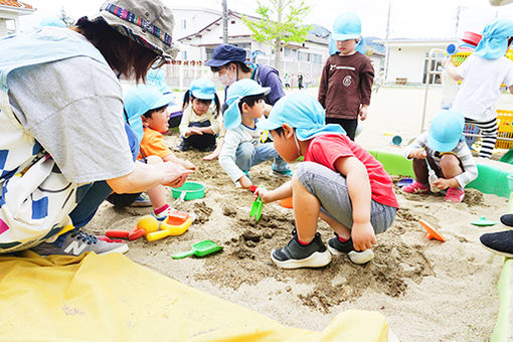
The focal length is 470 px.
Tell me how long the new balance sneaker @ (78, 244) is, end to end. Measure in feet. Digits only.
0.9
Checking: how far is the new balance sneaker @ (78, 244) from my camera right now in feet? Digits only.
4.5
what is distance of the child @ (326, 186) to the camera
Measure in feet. Digits only.
4.4
